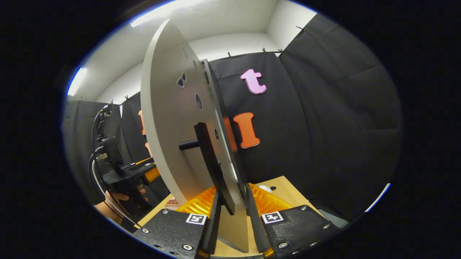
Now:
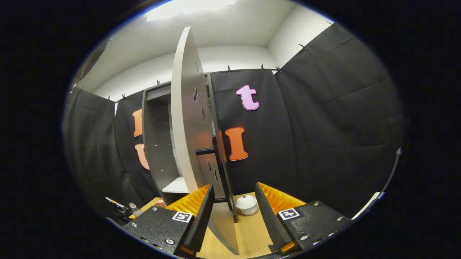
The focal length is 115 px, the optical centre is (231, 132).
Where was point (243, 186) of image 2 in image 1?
[257, 175]
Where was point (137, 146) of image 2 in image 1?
[146, 144]
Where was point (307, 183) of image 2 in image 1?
[323, 169]
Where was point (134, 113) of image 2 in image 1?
[139, 112]
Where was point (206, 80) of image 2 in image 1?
[204, 67]
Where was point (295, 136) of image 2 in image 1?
[308, 119]
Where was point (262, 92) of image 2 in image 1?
[268, 74]
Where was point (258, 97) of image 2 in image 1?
[264, 80]
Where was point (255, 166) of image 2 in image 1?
[268, 152]
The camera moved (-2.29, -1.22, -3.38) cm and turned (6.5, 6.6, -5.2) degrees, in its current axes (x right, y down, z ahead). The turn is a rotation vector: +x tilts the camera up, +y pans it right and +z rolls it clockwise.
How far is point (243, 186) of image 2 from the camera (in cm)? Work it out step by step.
Match in image 1: (257, 175)
Lens distortion: too large to triangulate
Depth by eye ≈ 71.1 cm
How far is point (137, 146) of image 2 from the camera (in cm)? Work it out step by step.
Match in image 1: (146, 144)
Lens distortion: too large to triangulate
Depth by eye ≈ 67.9 cm
